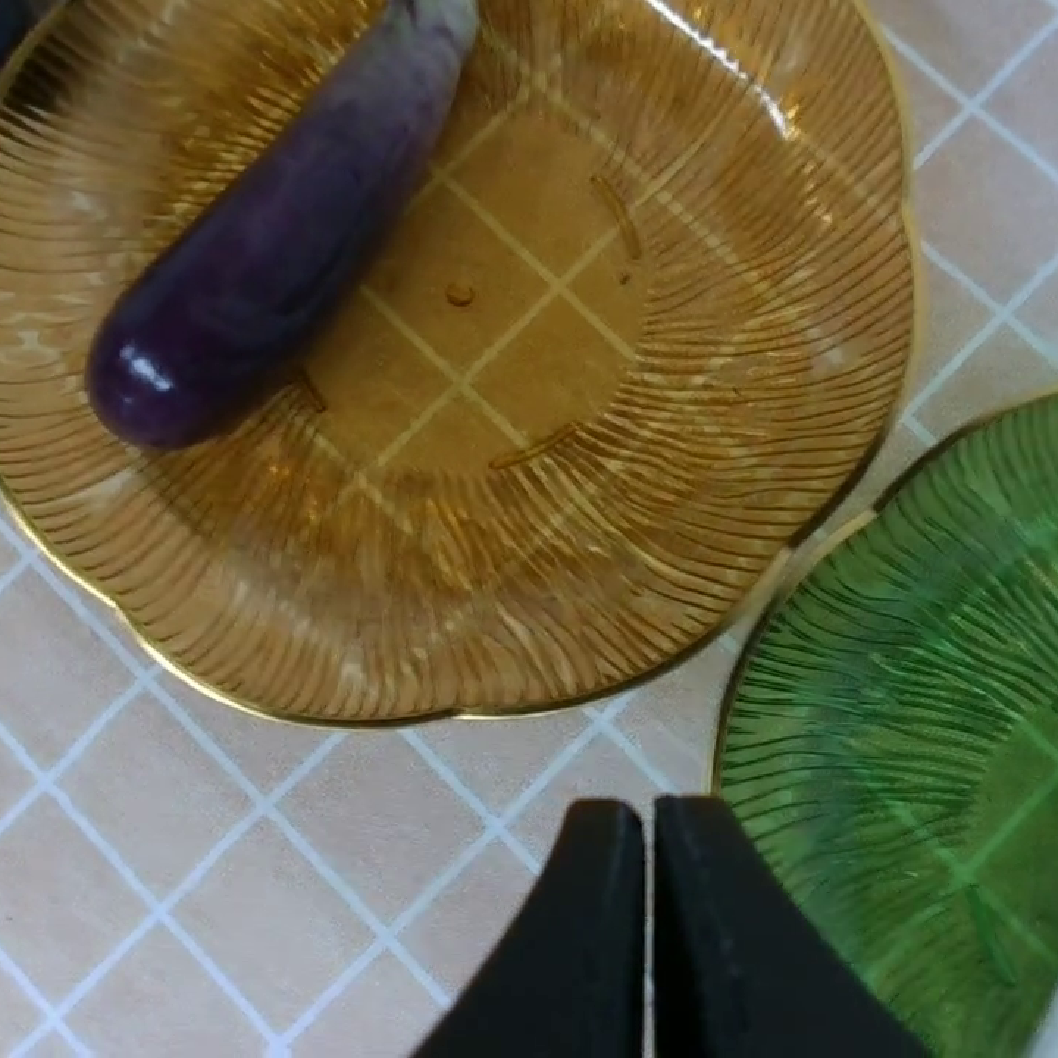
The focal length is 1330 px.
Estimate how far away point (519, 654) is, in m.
0.345
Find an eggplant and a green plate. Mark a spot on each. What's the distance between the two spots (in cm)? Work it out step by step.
Eggplant: at (215, 318), depth ≈ 33.7 cm
Green plate: at (941, 795), depth ≈ 35.4 cm
Offset in the image plane ≈ 22.5 cm
Depth offset = 35.4 - 33.7 = 1.7 cm
Total distance = √(offset in the image plane² + depth offset²) = √(22.5² + 1.7²) = 22.6 cm
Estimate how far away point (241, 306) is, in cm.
34.0
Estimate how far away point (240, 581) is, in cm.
35.8
